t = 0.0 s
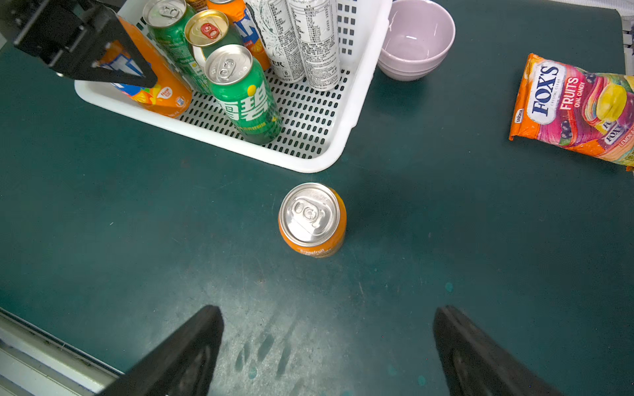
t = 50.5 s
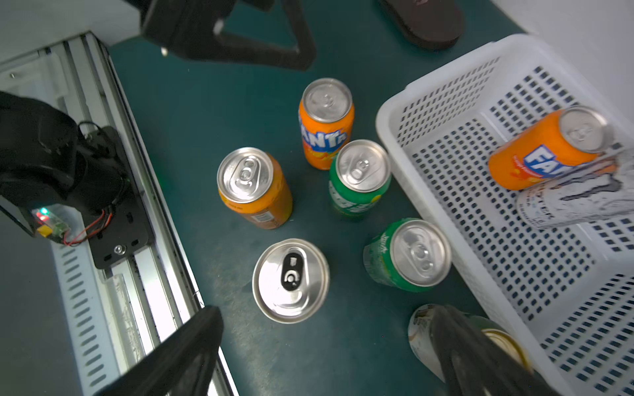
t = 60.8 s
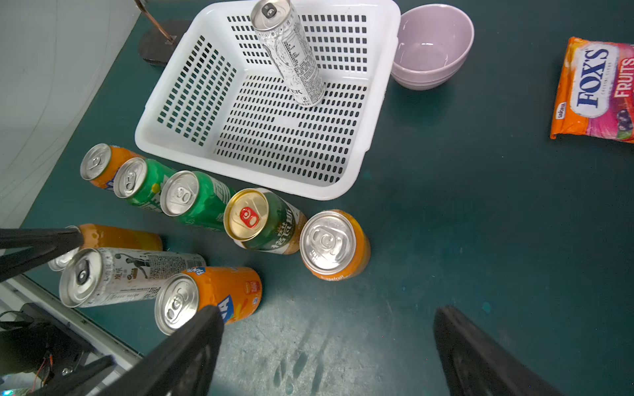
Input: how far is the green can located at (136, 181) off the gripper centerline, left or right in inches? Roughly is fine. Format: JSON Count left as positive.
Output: {"left_in": 10}
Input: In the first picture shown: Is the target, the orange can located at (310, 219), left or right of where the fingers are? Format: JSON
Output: {"answer": "left"}
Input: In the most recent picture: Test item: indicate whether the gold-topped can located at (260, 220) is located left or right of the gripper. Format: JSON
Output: {"answer": "left"}
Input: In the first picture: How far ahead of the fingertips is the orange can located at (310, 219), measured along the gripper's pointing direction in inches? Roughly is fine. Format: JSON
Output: {"answer_in": 4}
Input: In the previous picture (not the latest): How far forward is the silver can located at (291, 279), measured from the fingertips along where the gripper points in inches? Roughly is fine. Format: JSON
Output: {"answer_in": 2}
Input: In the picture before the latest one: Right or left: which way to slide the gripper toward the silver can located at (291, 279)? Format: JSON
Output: {"answer": "left"}
